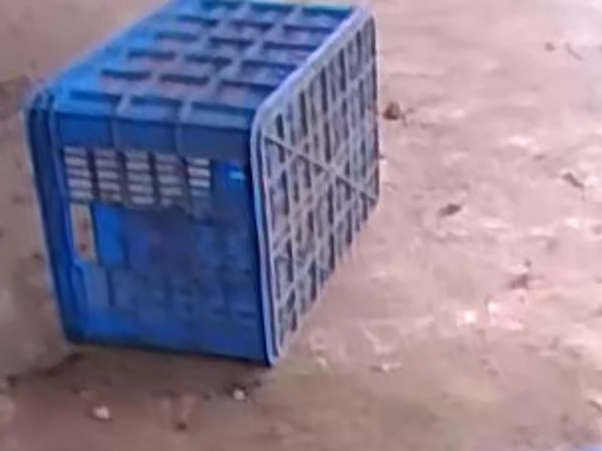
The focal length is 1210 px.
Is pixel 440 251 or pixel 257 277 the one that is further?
pixel 440 251

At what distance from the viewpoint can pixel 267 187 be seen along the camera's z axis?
1.527 m

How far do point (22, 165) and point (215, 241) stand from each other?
35.25 inches

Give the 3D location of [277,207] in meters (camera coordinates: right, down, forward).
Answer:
(-0.030, -0.023, 1.567)

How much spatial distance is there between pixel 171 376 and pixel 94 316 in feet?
0.564

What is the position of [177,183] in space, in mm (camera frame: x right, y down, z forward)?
(-155, -53, 1555)

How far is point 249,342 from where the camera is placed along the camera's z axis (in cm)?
162.4

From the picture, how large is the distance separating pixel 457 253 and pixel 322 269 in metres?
0.294

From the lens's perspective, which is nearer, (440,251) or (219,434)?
(219,434)

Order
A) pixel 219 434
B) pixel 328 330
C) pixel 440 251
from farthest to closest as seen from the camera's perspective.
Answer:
1. pixel 440 251
2. pixel 328 330
3. pixel 219 434

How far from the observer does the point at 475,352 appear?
5.309 feet

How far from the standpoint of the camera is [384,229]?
6.549 feet

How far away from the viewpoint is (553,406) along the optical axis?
1493mm

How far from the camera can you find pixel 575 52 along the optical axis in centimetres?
269.8

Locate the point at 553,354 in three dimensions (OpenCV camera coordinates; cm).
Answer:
(34.0, 17.4, 160.6)

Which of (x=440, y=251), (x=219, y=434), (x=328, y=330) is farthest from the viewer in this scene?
(x=440, y=251)

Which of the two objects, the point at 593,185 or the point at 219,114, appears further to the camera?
the point at 593,185

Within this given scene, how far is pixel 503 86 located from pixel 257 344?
1079 mm

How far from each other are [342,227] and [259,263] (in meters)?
0.301

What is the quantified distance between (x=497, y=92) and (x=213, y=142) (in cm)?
109.9

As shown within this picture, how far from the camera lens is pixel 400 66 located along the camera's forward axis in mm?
2625

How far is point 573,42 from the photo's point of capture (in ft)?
8.798

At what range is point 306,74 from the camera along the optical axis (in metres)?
1.680
